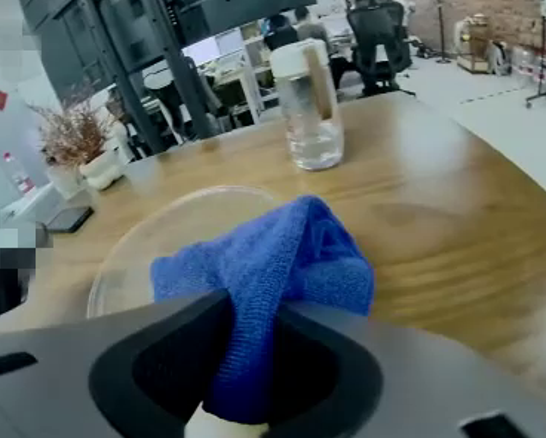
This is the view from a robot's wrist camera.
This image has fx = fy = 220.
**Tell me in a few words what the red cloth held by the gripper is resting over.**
The cloth is blue, over a plate.

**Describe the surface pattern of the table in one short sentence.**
The table has a brown wood-grain pattern.

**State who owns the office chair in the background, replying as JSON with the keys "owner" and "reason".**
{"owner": null, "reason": "The photo can't show who owns the chair."}

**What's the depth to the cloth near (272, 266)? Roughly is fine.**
11 centimeters

